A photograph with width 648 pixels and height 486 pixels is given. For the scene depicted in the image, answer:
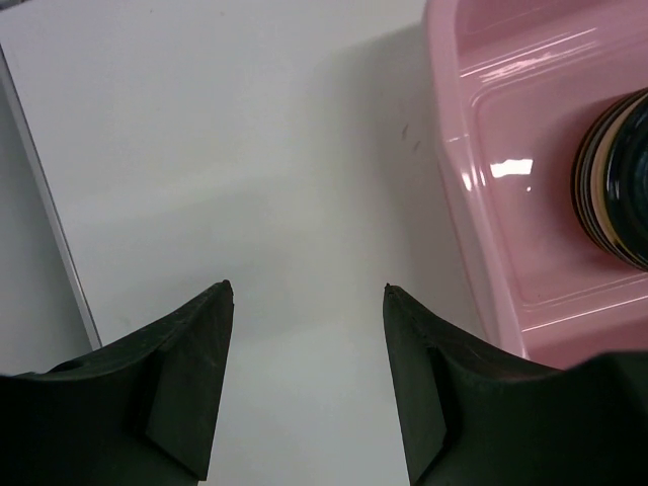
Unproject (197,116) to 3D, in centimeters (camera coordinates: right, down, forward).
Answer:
(-12.1, -11.8, 36.9)

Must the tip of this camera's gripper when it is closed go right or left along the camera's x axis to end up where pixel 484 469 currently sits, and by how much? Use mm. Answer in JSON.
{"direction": "right", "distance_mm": 33}

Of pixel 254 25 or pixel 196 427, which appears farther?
pixel 254 25

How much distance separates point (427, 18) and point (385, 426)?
34.9 cm

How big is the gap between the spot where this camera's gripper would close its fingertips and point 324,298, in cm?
23.1

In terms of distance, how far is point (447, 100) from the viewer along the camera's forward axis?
0.21 metres

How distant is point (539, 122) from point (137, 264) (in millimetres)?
398

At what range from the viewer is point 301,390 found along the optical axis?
0.39 metres

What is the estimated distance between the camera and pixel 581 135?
0.34 metres

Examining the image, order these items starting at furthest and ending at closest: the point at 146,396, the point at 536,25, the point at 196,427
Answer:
the point at 536,25, the point at 196,427, the point at 146,396

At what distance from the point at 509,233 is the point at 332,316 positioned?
0.18 m

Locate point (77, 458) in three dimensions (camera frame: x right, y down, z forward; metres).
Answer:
(-0.038, 0.033, 0.059)

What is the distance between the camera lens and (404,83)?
0.35m

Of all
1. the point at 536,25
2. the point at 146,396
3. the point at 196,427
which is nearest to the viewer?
the point at 146,396

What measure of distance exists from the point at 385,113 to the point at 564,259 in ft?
0.68

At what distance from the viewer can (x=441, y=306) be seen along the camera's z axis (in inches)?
14.54

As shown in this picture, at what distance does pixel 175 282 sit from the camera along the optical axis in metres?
0.39

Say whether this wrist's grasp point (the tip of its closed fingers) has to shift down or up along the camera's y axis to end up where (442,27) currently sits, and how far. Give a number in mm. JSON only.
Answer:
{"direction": "up", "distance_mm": 133}

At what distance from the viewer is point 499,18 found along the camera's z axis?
1.089 feet

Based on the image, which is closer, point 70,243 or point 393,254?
point 393,254

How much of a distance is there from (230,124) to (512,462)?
36.2 cm

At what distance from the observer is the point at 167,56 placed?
0.36m

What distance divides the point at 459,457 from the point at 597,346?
0.37m

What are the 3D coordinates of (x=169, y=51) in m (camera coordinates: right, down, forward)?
(-0.147, -0.178, 0.365)

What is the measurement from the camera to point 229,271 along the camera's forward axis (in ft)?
1.26

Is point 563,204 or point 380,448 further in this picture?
point 380,448

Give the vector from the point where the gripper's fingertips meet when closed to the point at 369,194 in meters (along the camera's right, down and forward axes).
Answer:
(0.045, -0.063, 0.215)
